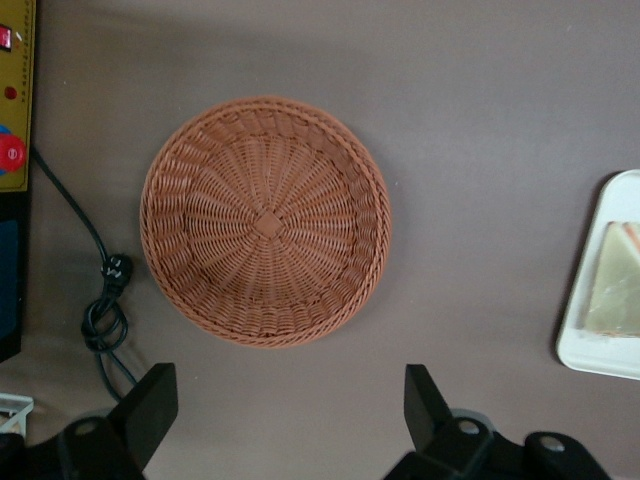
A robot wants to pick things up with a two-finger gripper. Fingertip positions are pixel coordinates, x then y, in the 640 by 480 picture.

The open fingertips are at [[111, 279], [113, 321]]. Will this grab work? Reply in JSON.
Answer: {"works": false, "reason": "too_narrow"}

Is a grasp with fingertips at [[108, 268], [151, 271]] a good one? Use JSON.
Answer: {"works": false, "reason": "off_balance"}

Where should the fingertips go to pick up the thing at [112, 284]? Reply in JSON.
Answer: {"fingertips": [[91, 298], [133, 302]]}

